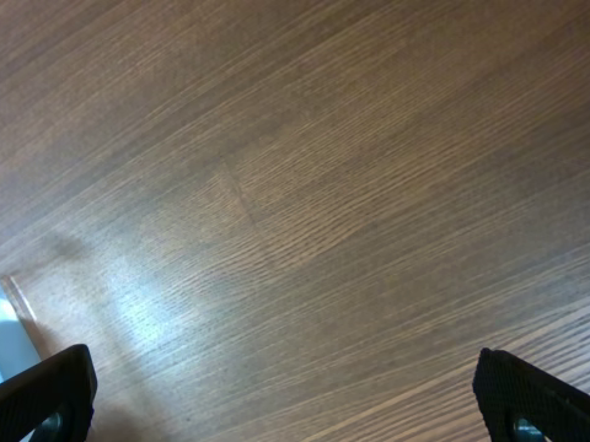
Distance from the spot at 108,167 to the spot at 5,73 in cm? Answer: 14.4 cm
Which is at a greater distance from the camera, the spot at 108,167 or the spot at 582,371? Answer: the spot at 108,167
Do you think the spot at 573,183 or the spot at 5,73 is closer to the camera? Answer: the spot at 573,183
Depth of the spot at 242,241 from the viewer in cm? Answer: 32.1 cm
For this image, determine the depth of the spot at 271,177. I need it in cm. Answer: 31.7 cm
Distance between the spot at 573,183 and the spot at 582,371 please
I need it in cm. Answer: 13.0 cm
